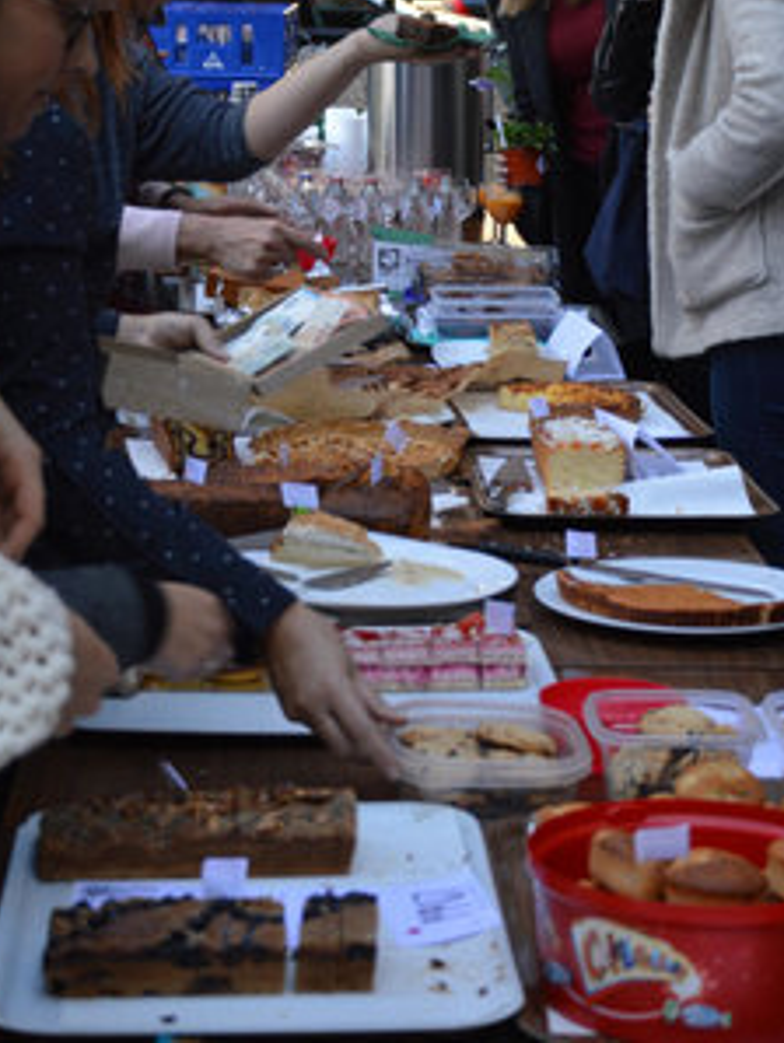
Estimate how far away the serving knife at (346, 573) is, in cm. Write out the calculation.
Edge pixels: (301, 584), (386, 570)
Physical span parallel to the image plane: about 10.2 cm
Apparent span = sqrt((386 - 301)^2 + (584 - 570)^2) = 86 px
Focal length: about 1970 px
Depth = focal length * physical span / apparent span = 1970 * 10.2 / 86 = 233.7 cm
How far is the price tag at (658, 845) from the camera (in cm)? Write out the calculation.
Edge pixels: (633, 844), (690, 838)
Physical span parallel to the image plane: about 4.2 cm
Apparent span = sqrt((690 - 633)^2 + (844 - 838)^2) = 57 px
Depth = focal length * physical span / apparent span = 1970 * 4.2 / 57 = 145.2 cm
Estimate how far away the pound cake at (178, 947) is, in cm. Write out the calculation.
Edge pixels: (45, 950), (286, 943)
Physical span parallel to the image plane: about 17.3 cm
Apparent span = sqrt((286 - 45)^2 + (950 - 943)^2) = 241 px
Depth = focal length * physical span / apparent span = 1970 * 17.3 / 241 = 141.4 cm
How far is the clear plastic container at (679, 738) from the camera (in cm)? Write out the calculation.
Edge pixels: (597, 747), (762, 724)
Physical span parallel to the image plane: about 14.7 cm
Apparent span = sqrt((762 - 597)^2 + (747 - 724)^2) = 167 px
Depth = focal length * physical span / apparent span = 1970 * 14.7 / 167 = 173.4 cm
